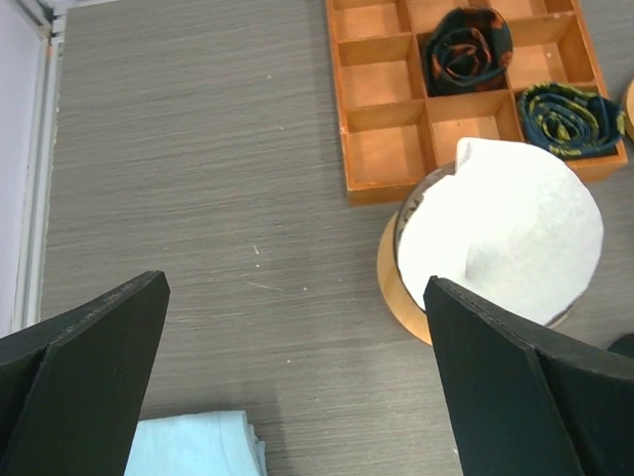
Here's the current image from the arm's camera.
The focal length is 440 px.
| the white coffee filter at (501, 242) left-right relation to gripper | Right |
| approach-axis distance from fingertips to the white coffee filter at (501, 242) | 71 millimetres |
